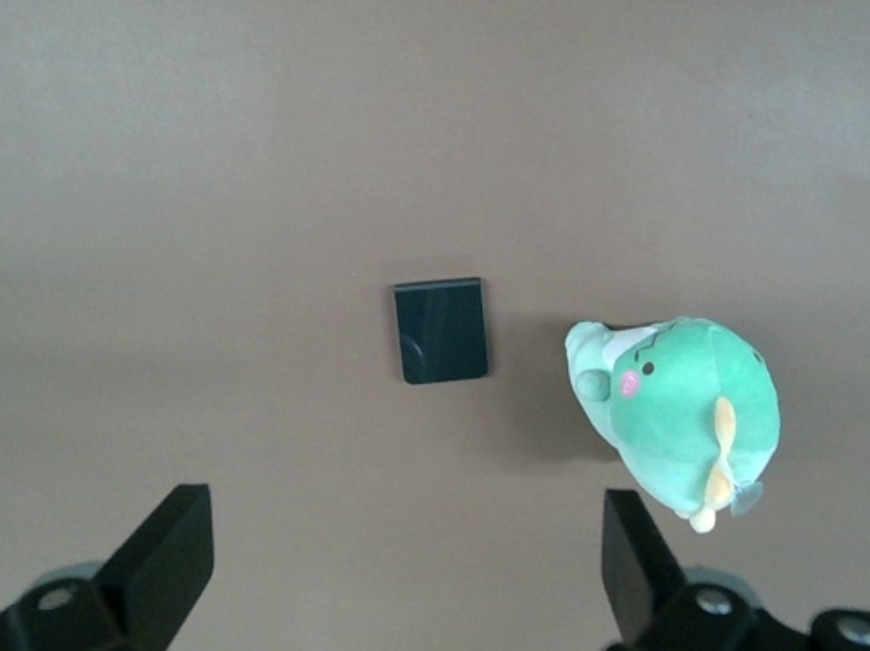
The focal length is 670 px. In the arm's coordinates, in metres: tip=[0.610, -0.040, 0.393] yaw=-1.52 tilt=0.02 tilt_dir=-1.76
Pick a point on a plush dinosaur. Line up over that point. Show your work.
Plush dinosaur: pixel (688, 415)
Spot straight below the gripper: (431, 277)
Error right in the image ≈ 0.153 m
Error up in the image ≈ -0.062 m
Image right, in the arm's axes = (cos(yaw), sin(yaw)) = (cos(-1.52), sin(-1.52)) = (0.051, -0.999)
Image up, in the arm's axes = (-sin(yaw), cos(yaw)) = (0.999, 0.051)
Move = error right * image right + error up * image up = 0.153 * (0.051, -0.999) + (-0.062) * (0.999, 0.051) = (-0.054, -0.156) m
Goal = tip + move = (0.610, -0.040) + (-0.054, -0.156) = (0.556, -0.196) m
Length of the move = sqrt((-0.054)^2 + (-0.156)^2) = 0.165 m
Lined up already (within 0.02 m)? 0.165 >= 0.02, so no
